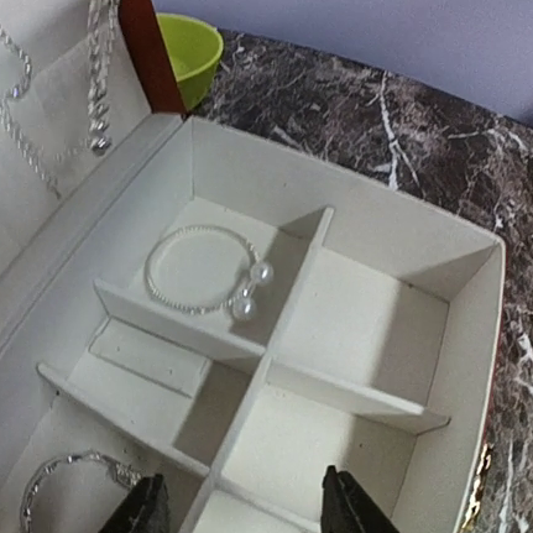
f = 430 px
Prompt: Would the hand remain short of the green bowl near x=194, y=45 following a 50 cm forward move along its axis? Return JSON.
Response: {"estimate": false}

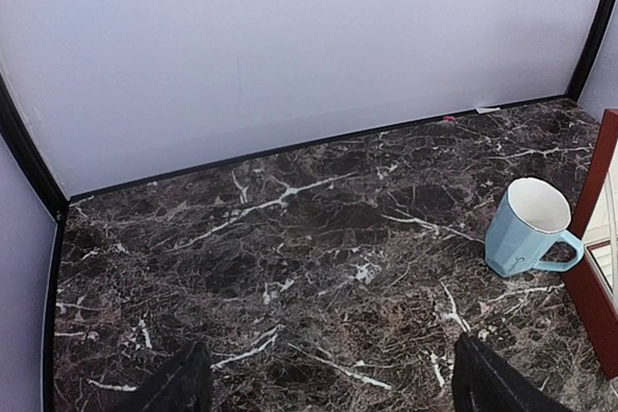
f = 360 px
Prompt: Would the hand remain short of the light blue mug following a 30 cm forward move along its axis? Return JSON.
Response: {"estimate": false}

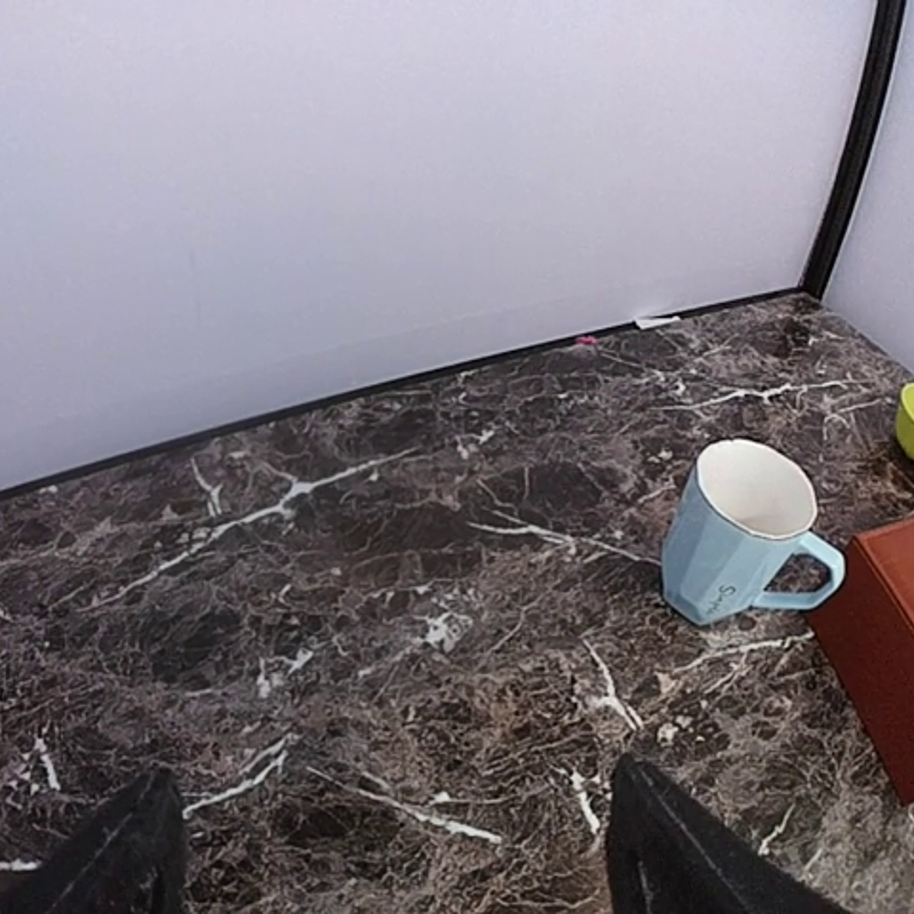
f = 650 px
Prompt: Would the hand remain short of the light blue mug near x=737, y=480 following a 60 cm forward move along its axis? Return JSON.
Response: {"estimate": false}

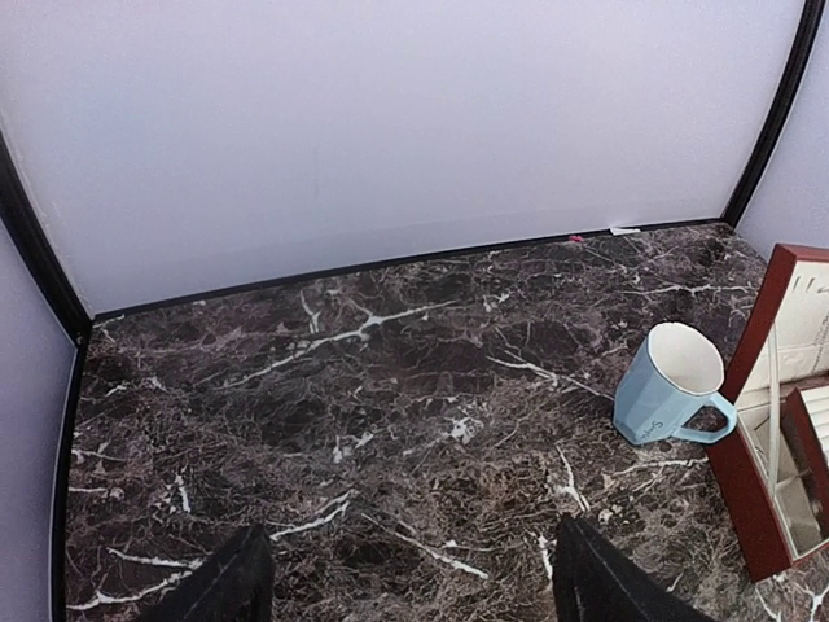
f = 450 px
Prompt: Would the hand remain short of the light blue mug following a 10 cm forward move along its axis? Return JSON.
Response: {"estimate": true}

